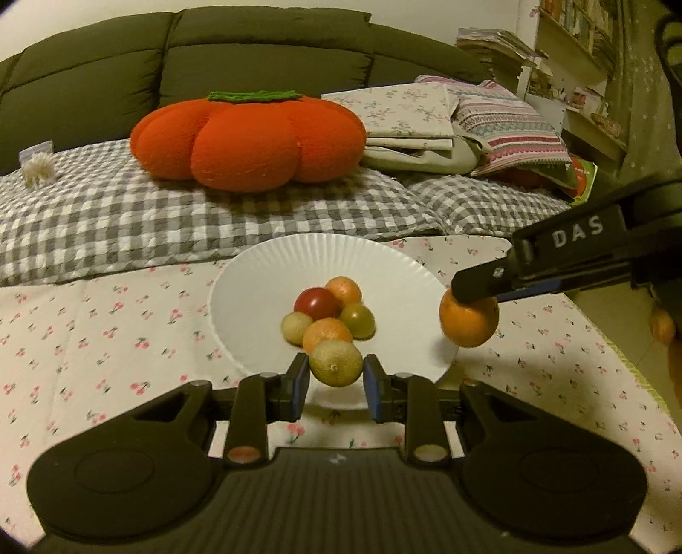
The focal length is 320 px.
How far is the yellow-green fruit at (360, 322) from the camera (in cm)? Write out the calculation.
Real size ≈ 3.3 cm
Opposite edges: (347, 305), (371, 336)
Size in the image = √((371 − 347)² + (336 − 305)²) = 39 px
Distance = focal length × real size / size in the image = 320 × 3.3 / 39 = 27.1 cm
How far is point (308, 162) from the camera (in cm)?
36.0
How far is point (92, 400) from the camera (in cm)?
18.2
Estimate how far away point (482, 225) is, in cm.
47.3
